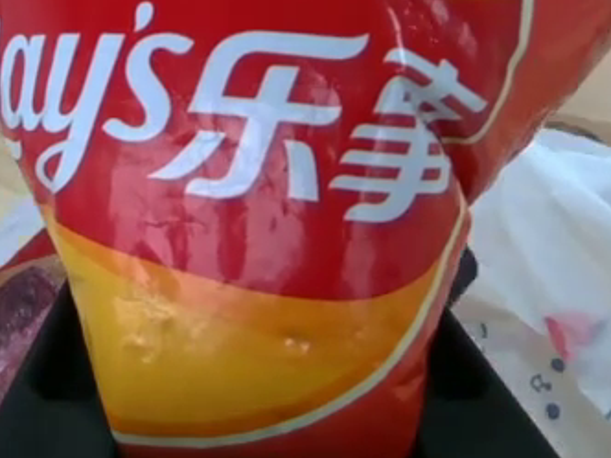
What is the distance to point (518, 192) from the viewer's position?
0.286 metres

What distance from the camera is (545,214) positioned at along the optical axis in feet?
0.930

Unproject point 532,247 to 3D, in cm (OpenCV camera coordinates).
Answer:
(9.8, 0.9, 28.8)

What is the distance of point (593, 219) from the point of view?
0.914ft

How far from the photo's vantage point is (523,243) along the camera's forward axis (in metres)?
0.289

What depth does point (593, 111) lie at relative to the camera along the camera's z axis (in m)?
0.513

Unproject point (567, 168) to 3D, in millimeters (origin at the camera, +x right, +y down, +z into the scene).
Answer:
(108, -25, 278)

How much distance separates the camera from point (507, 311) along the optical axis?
30.0 centimetres

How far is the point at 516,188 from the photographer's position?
286mm

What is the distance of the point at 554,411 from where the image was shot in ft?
1.005

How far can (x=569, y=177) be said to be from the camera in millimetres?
278
